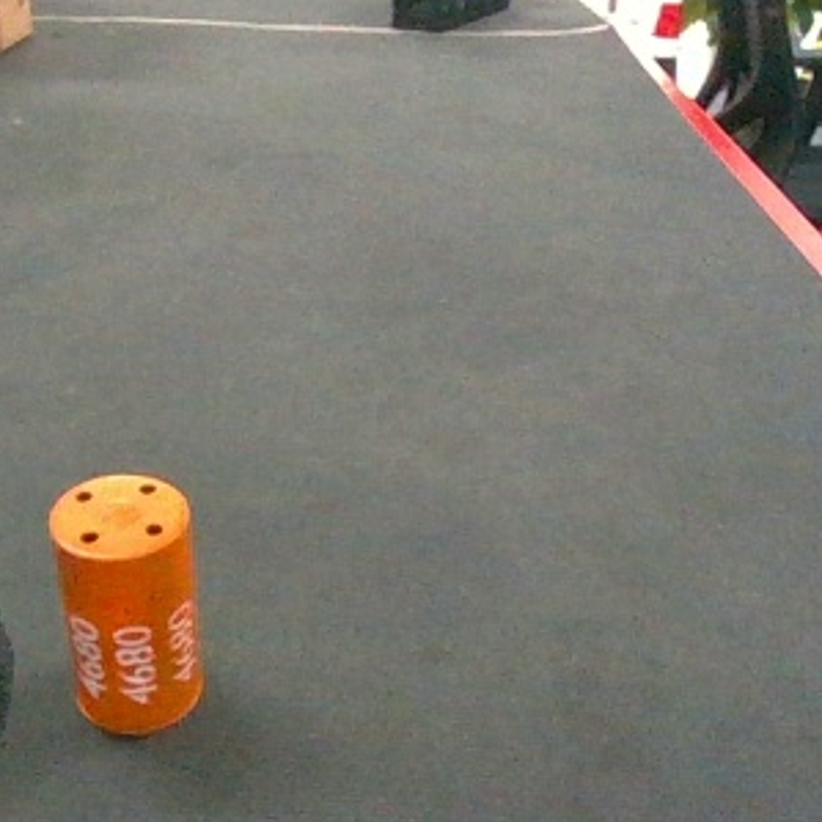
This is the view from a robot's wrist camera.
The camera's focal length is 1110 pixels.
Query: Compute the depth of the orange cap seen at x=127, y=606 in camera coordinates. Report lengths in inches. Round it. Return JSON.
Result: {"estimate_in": 14}
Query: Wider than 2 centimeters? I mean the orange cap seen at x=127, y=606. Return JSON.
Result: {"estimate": true}
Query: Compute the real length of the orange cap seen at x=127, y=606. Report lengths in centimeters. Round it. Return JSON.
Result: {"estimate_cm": 9}
